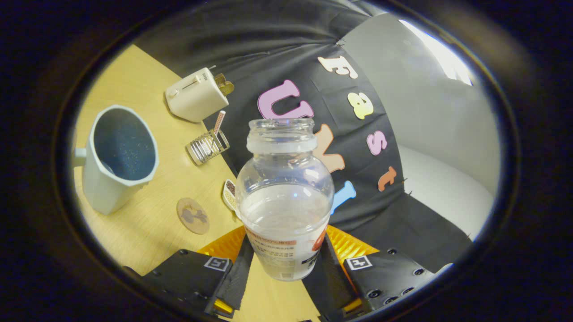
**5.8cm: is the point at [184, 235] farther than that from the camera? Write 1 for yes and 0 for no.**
1

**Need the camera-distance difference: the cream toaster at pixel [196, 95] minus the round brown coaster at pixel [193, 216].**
It's 9.6cm deeper.

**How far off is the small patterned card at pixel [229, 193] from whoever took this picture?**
Close to 38.6cm.

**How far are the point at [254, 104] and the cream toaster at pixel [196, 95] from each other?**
I get 54.1cm.

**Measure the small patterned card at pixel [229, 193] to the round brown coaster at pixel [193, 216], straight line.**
Straight line: 19.4cm.

